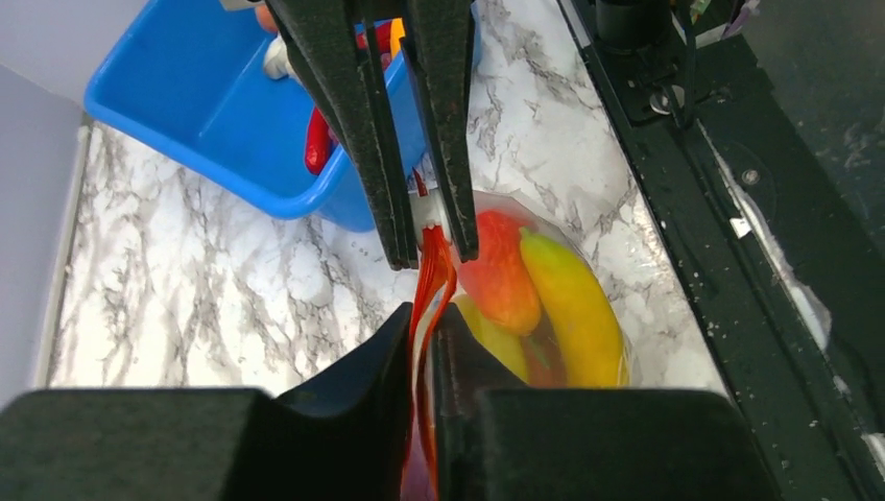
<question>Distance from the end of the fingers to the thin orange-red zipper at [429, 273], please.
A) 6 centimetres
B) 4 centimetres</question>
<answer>B) 4 centimetres</answer>
